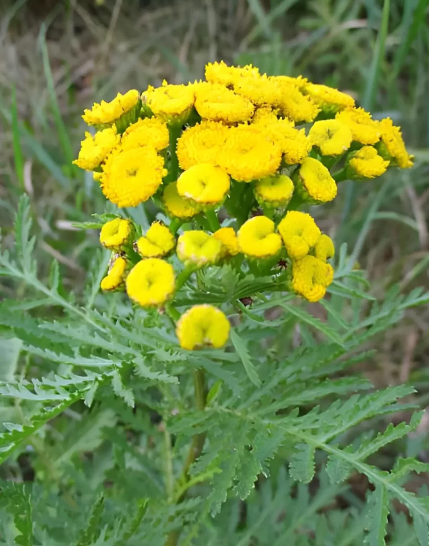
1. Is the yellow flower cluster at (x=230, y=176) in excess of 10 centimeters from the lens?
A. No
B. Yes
B. Yes
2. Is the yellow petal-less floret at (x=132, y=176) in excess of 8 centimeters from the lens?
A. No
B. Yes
B. Yes
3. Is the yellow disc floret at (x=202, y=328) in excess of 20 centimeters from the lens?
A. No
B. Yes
A. No
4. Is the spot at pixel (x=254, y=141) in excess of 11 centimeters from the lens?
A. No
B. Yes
B. Yes
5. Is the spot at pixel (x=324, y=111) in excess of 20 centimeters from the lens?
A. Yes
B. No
B. No
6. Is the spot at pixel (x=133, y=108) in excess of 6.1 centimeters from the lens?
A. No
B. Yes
B. Yes
